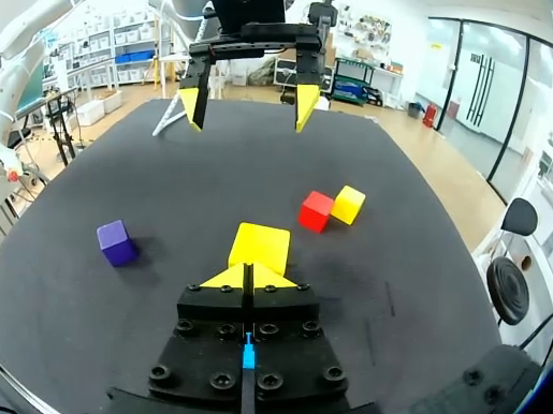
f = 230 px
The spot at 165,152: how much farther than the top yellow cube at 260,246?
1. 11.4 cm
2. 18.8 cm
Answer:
2
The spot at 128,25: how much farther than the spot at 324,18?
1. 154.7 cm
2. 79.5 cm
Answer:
2
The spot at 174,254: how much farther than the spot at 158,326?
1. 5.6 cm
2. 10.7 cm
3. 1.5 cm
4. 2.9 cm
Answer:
1
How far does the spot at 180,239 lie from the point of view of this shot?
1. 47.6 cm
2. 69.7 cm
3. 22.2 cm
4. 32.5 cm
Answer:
3
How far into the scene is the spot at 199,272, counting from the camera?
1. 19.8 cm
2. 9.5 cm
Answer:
1
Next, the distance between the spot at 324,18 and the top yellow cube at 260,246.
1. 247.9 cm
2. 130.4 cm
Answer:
1
